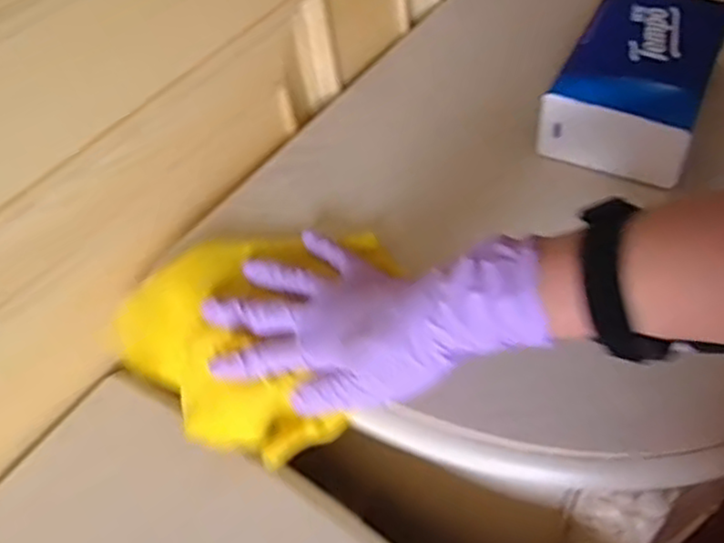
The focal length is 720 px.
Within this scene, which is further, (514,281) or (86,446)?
(86,446)

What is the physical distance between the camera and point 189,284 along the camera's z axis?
1.609 feet

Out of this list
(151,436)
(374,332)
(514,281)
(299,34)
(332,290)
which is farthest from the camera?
(151,436)

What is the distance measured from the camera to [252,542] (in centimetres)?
62.4

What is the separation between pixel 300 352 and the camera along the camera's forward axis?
0.429 m

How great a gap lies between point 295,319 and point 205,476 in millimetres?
249

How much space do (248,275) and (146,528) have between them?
238 mm

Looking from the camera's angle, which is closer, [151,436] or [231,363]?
[231,363]

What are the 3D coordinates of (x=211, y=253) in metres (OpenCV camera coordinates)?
(-0.100, -0.014, 0.498)

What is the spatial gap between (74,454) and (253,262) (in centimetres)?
22.0

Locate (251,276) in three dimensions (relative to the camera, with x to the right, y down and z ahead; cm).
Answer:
(-6.9, 0.1, 47.4)

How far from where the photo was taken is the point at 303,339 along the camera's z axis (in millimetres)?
429

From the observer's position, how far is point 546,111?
49.4cm

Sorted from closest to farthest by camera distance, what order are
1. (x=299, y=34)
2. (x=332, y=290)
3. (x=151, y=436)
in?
(x=332, y=290) → (x=299, y=34) → (x=151, y=436)

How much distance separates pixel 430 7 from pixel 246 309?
1.227 ft

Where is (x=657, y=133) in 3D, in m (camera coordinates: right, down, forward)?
(0.197, -0.092, 0.461)

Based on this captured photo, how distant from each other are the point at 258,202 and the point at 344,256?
88 millimetres

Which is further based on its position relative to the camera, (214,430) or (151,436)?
(151,436)

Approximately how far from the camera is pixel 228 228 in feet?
1.665

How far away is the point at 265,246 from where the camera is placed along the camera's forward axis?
0.494 meters

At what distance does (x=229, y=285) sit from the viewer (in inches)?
18.97

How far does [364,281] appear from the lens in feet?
1.465

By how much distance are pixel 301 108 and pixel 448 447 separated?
12.75 inches
